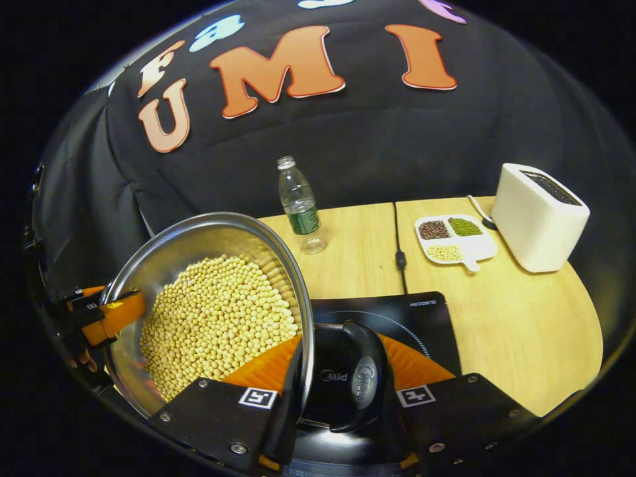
**In three-dimensional space, how far apart are the plastic bottle at (300, 205) and the pot at (194, 238)? Answer in a sentence.**
The actual distance between the plastic bottle at (300, 205) and the pot at (194, 238) is close to 22.2 centimetres.

**Tell me if the plastic bottle at (300, 205) would slide into a 20 centimetres opening without touching the sides. (Y/N)**
Y

**The black induction cooktop at (419, 318) or the plastic bottle at (300, 205): which one is nearer the camera? Answer in a sentence.**
Out of the black induction cooktop at (419, 318) and the plastic bottle at (300, 205), closest to the camera is the black induction cooktop.

**At what distance from the camera does the pot at (194, 238) appear? Answer in a sentence.**
Seen from the camera, the pot at (194, 238) lies at a depth of 20.7 centimetres.

